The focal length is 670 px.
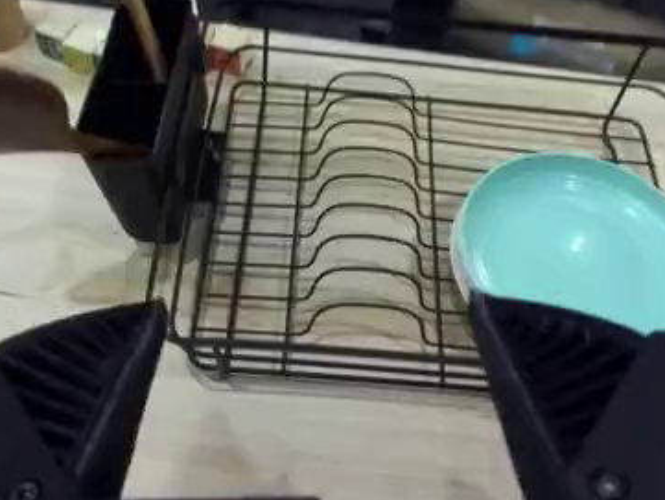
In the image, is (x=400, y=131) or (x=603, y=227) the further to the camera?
(x=400, y=131)

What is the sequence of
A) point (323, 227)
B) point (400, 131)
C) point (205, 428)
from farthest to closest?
1. point (400, 131)
2. point (323, 227)
3. point (205, 428)

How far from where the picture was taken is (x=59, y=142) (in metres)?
0.359

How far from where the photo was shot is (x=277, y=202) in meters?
0.548

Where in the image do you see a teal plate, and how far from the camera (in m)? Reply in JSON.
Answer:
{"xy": [586, 248], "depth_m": 0.500}

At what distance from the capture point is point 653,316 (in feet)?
1.546

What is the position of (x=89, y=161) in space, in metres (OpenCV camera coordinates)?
(-0.146, -0.053, 0.398)

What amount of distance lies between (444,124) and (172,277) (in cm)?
28.2

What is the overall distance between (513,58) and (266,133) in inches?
55.87

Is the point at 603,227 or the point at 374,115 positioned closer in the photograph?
the point at 603,227

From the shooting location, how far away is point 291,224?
0.538 m

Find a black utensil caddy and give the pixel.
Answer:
(144, 128)

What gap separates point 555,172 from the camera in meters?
0.521

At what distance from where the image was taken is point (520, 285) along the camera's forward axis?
0.476m

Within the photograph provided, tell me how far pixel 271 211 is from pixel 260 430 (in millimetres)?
178

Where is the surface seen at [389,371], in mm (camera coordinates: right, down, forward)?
(40, 86, 478)

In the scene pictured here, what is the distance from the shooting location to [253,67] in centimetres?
62.8

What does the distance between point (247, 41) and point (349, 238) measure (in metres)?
0.220

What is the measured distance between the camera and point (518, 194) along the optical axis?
0.513 meters

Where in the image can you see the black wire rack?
(319, 202)
